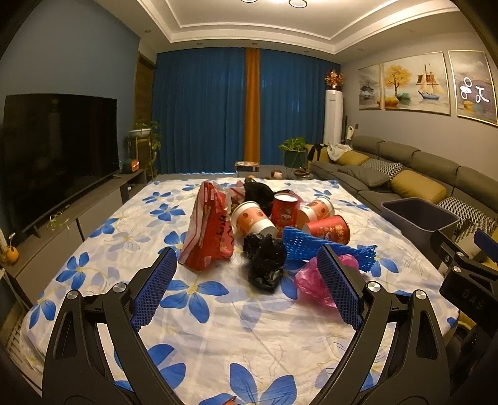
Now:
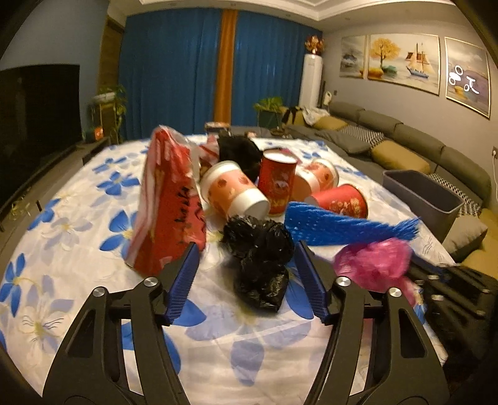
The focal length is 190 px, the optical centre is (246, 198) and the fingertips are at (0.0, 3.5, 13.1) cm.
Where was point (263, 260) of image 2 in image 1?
[265, 258]
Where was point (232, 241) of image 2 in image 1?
[249, 248]
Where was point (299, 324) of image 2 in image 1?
[286, 300]
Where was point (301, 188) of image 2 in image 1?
[302, 219]
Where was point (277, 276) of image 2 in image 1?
[274, 270]
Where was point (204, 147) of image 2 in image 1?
[234, 189]
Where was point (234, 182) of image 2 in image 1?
[253, 215]
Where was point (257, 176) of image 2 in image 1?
[271, 211]
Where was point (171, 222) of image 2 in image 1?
[214, 235]
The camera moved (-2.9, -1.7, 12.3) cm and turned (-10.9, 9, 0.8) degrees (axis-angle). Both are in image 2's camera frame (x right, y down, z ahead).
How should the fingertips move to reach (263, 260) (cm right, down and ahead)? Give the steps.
Same point in image 1: (265, 258)
Lens distortion: small
Without the rotation = (265, 258) rotated by (10.9, -9, -0.8) degrees = (235, 220)
Disparity in y = 220 − 260 = -40 px
Pixels from centre = 220 − 198 = 22 px
Depth = (focal length × move down − pixels from centre × move ahead) / disparity = (190 × (-1.7) − 22 × 12.3) / (-40) = (-323 − 270.6) / (-40) = -593.6 / (-40) = 14.8 cm
Right of the camera ≈ 1.4 cm
Down from the camera ≈ 5.0 cm
Offset = (right, down, depth) − fingertips = (1.4, 5.0, 14.8) − (0.0, 3.5, 13.1) = (1.4, 1.5, 1.7) cm
Is that point where the fingertips would close? no
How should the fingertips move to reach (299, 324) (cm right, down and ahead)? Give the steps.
Same point in image 1: (286, 300)
Lens distortion: too large to triangulate
Depth ≈ 13.8 cm
Right of the camera ≈ 4.7 cm
Down from the camera ≈ 11.3 cm
Offset = (right, down, depth) − fingertips = (4.7, 11.3, 13.8) − (0.0, 3.5, 13.1) = (4.7, 7.8, 0.7) cm
Is that point where the fingertips would close? no
